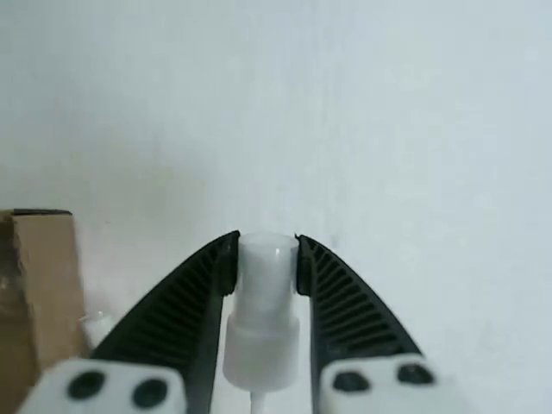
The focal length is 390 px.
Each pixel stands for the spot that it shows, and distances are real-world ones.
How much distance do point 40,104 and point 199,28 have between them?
0.093m

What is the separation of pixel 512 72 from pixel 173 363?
9.03 inches

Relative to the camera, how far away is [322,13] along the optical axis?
213mm

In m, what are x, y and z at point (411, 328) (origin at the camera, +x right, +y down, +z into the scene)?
(0.070, 0.066, 0.213)

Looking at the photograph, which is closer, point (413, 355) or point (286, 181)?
point (413, 355)

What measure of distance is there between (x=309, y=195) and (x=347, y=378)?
140 mm

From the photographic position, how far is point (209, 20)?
0.210 meters

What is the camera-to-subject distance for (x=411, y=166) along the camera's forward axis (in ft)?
0.705

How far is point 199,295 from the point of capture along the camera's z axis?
105 millimetres

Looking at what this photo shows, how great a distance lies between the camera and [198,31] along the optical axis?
210mm

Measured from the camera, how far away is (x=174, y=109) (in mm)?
210

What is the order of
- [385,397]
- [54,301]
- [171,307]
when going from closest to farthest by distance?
[385,397] → [171,307] → [54,301]

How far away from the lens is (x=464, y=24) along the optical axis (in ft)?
0.708

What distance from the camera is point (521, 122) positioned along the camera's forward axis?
218mm

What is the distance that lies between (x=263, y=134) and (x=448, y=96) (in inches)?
4.12

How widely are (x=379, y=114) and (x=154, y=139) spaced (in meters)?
0.123

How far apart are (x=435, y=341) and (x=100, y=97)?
0.224 meters

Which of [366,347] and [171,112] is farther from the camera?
[171,112]

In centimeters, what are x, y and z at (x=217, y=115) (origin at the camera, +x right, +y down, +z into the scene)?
(-3.6, -5.0, 21.1)

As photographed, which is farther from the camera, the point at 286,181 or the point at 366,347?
the point at 286,181

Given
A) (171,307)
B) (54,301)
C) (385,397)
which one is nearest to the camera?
(385,397)

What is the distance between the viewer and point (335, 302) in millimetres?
103

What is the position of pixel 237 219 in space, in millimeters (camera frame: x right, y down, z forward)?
(-25, 7, 210)
